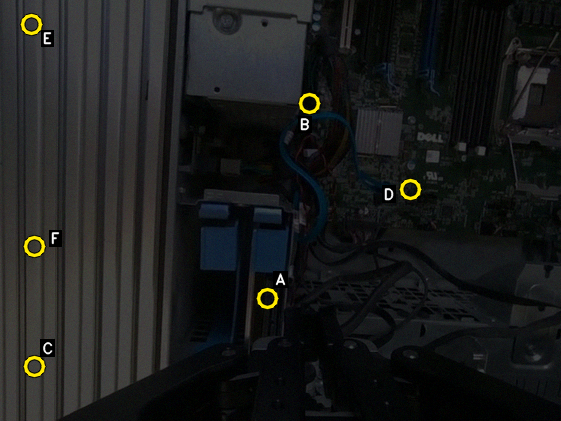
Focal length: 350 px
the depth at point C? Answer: 36.1 centimeters
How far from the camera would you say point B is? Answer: 31.7 centimeters
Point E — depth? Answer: 32.7 centimeters
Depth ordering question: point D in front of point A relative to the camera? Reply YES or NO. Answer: NO
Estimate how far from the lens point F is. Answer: 34.9 centimeters
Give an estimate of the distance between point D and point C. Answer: 43.1 centimeters
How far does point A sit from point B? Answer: 18.7 centimeters
